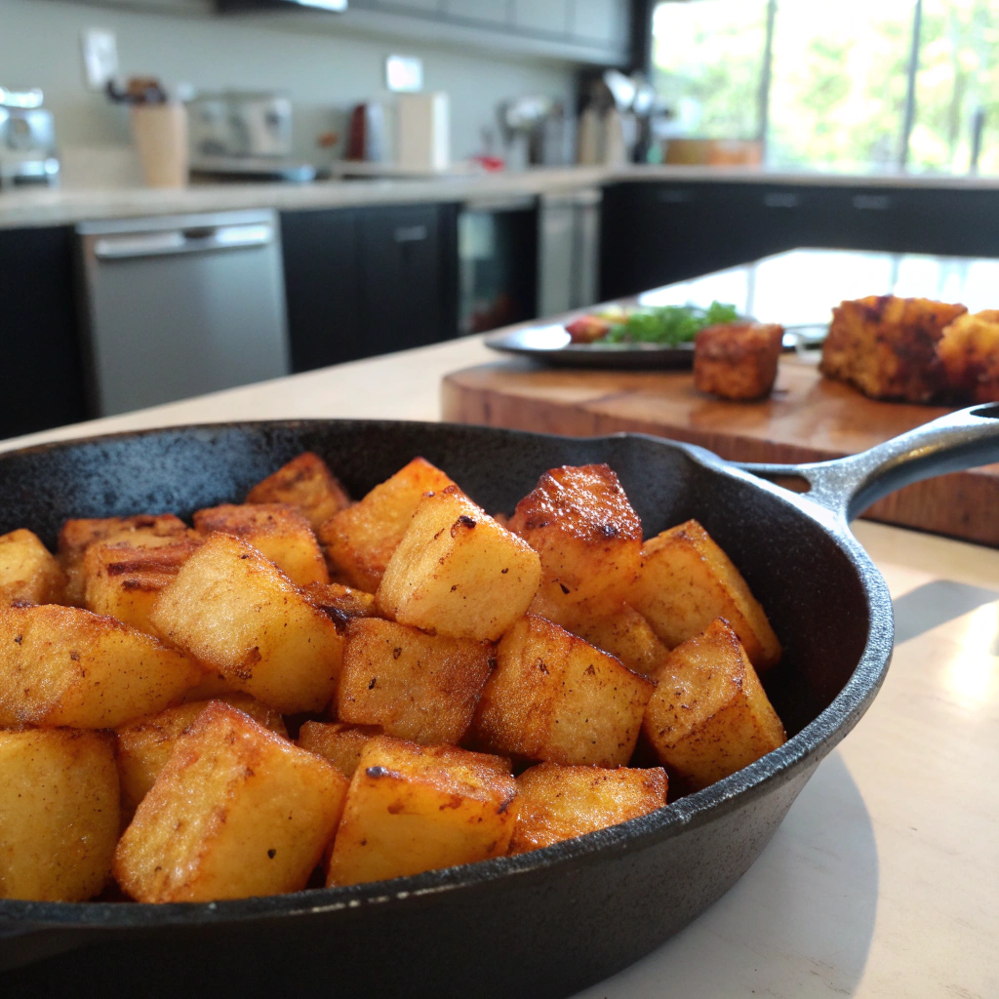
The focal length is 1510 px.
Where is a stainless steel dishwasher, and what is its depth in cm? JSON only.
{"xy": [180, 306], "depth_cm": 455.6}
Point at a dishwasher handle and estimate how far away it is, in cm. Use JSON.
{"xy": [182, 241], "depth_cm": 450.4}
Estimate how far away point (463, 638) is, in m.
2.124
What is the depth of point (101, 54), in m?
5.155
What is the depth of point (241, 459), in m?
2.445
